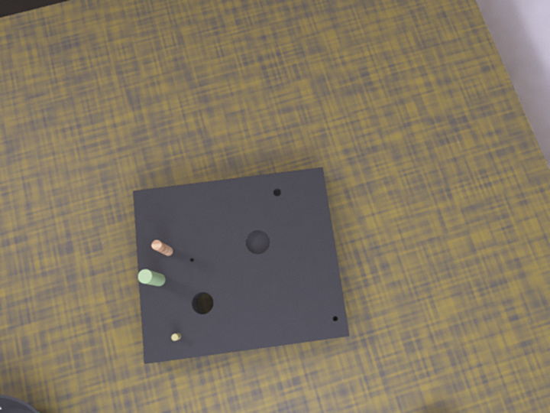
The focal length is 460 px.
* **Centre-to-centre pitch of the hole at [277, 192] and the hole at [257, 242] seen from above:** 59 mm
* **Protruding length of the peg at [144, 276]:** 54 mm
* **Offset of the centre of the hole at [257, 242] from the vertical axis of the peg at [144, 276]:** 112 mm
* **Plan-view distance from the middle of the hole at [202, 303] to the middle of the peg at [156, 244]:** 67 mm
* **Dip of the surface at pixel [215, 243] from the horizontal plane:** 0°
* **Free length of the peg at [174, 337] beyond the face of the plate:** 15 mm
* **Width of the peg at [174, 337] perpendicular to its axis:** 6 mm
